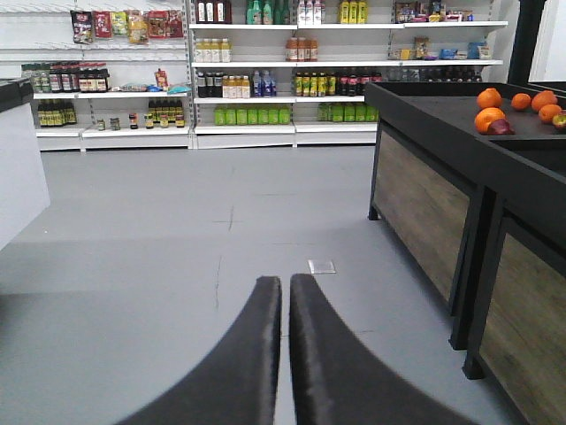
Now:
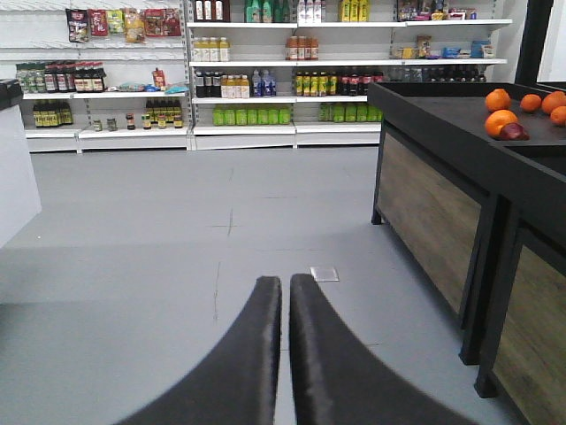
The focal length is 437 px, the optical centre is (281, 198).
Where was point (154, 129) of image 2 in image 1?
[156, 129]
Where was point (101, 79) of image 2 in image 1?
[104, 79]
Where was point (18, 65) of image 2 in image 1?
[23, 66]
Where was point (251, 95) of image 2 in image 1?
[252, 95]
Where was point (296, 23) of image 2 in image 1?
[296, 25]
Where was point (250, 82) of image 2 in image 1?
[251, 83]
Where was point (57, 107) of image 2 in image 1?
[62, 107]
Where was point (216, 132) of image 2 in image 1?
[217, 131]
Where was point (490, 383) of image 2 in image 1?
[477, 366]
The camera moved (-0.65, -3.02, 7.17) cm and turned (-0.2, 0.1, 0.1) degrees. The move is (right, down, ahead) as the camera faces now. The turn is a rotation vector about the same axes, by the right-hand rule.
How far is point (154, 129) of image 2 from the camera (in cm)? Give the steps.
Same point in image 1: (156, 129)
Lens distortion: small
With the camera's turn undone = (156, 129) rotated by (0.2, -0.1, -0.1) degrees = (155, 128)
Parallax in x = 155 − 154 = 1 px, too small to triangulate
Depth ≈ 391.8 cm
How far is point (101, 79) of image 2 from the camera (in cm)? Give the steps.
Same point in image 1: (104, 79)
Lens distortion: small
With the camera's turn undone = (104, 79) rotated by (0.2, -0.1, -0.1) degrees = (103, 78)
Parallax in x = 103 − 101 = 2 px, too small to triangulate
Depth ≈ 376.2 cm
